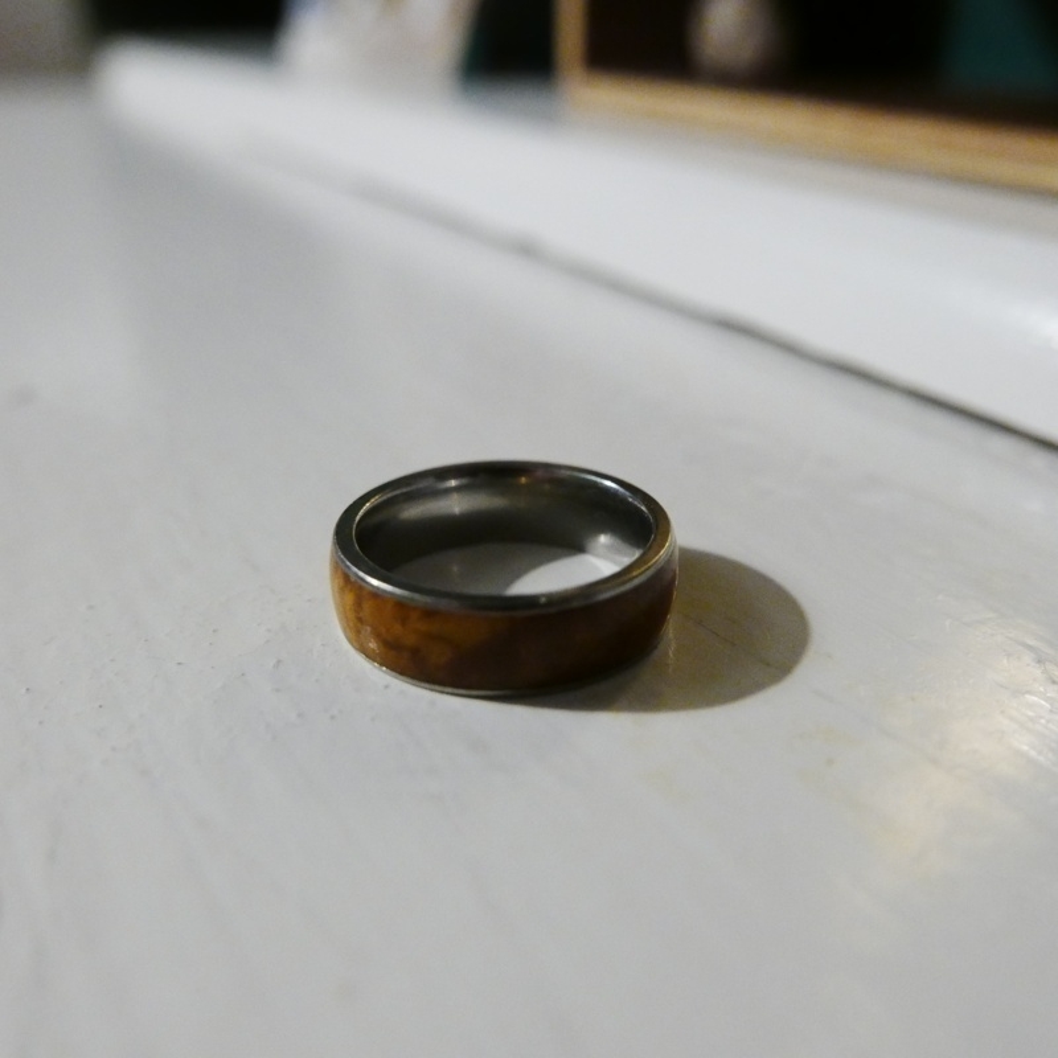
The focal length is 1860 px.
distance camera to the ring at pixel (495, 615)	0.11 m
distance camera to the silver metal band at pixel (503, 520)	0.13 m
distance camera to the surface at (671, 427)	0.16 m
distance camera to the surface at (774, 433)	0.16 m
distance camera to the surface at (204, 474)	0.15 m
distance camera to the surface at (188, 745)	0.11 m
